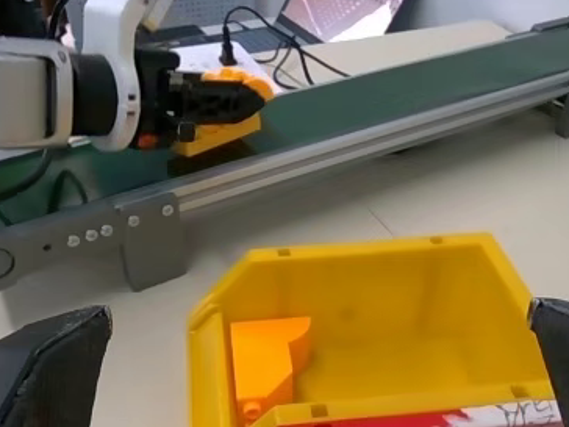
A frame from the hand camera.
1. What's the range from the camera to the spot at pixel (449, 349)?
About 387 mm.
2. Work out how far the spot at pixel (227, 268) is from the camera's viewpoint.
About 460 mm.
3. i need the depth for the spot at pixel (135, 71)
About 375 mm.
4. What's the depth to the spot at pixel (330, 218)?
About 520 mm.
5. Q: distance between the spot at pixel (330, 218) and the spot at pixel (227, 268)?
About 107 mm.
6. Work out how much farther the spot at pixel (75, 266) lies from the camera than the spot at pixel (102, 32) does.
About 83 mm.
